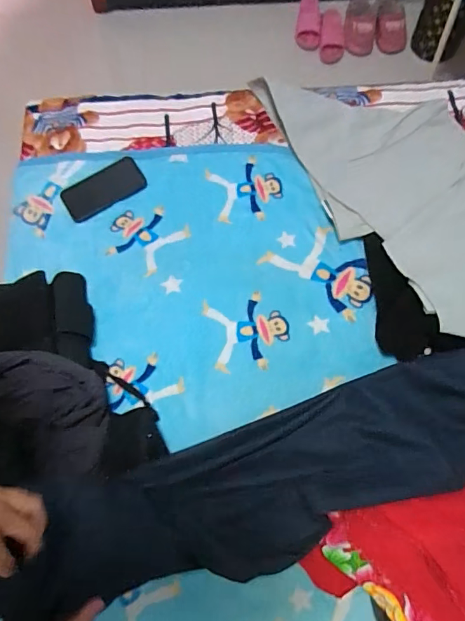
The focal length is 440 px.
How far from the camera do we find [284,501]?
25.51 inches

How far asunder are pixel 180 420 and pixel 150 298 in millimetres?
237

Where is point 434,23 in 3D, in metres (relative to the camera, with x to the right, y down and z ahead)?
(0.745, -1.054, 1.812)

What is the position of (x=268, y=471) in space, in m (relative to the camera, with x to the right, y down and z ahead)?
(0.055, 0.255, 0.667)

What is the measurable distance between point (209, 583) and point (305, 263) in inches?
22.93

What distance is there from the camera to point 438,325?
2.331 feet

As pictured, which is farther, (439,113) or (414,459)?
(439,113)

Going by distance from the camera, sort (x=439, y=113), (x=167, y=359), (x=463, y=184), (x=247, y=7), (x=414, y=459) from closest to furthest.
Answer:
1. (x=414, y=459)
2. (x=167, y=359)
3. (x=463, y=184)
4. (x=439, y=113)
5. (x=247, y=7)

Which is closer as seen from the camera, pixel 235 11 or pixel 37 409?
pixel 37 409

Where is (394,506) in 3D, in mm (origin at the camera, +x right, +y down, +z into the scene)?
(237, 290, 629)

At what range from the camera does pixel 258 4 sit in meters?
2.16

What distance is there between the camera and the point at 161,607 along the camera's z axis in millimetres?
622

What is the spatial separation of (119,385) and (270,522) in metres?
0.34

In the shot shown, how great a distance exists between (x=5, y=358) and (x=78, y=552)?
1.138 ft

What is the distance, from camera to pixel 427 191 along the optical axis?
33.62 inches

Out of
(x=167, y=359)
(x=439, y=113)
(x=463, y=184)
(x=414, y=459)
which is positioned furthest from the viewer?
(x=439, y=113)

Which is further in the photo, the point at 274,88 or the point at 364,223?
the point at 274,88

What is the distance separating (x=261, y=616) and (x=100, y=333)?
542 mm

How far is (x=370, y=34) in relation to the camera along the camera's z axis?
77.60 inches

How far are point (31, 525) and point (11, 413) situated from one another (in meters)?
0.32

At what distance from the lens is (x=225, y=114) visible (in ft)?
3.29

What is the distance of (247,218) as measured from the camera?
89.7 cm

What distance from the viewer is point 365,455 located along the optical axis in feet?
2.20
